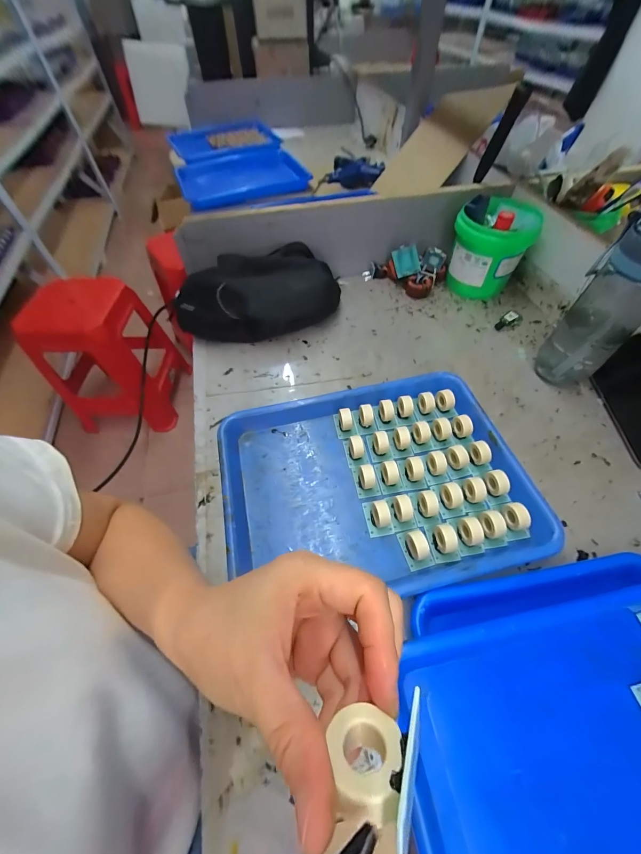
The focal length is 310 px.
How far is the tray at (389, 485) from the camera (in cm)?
36.1
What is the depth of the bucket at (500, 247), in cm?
55.2
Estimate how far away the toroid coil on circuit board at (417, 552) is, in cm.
32.0
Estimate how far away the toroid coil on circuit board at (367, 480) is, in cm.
36.3
